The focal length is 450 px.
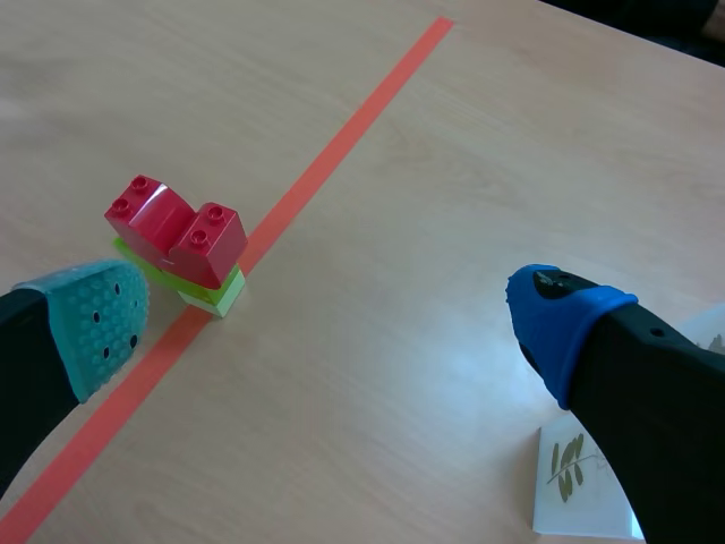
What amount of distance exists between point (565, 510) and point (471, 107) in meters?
0.34

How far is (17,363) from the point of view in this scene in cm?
7.3

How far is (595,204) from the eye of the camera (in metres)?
0.38

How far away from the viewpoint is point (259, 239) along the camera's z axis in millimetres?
345

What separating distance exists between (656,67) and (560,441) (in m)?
0.43

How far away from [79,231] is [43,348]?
311mm

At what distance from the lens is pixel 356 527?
0.26m

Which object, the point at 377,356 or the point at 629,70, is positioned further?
the point at 629,70

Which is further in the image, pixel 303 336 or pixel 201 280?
pixel 303 336

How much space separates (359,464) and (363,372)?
0.191 ft

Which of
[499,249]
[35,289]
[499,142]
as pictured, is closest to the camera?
[35,289]

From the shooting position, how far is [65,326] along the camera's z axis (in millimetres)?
82

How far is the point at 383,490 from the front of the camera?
0.888ft

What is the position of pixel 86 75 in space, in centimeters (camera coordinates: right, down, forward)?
(-27.0, -18.6, 41.7)

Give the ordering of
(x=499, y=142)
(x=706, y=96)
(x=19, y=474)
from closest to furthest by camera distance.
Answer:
(x=19, y=474) → (x=499, y=142) → (x=706, y=96)

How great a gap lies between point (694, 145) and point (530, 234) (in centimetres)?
21.2

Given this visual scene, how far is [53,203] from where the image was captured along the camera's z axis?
13.73 inches

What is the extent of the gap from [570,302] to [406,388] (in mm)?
225

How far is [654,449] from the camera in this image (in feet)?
0.23

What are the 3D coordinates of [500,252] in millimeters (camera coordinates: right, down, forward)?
(104, -14, 354)

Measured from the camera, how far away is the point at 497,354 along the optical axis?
315 millimetres

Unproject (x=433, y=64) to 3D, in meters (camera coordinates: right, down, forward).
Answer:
(0.065, -0.211, 0.451)

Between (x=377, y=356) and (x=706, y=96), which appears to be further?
(x=706, y=96)
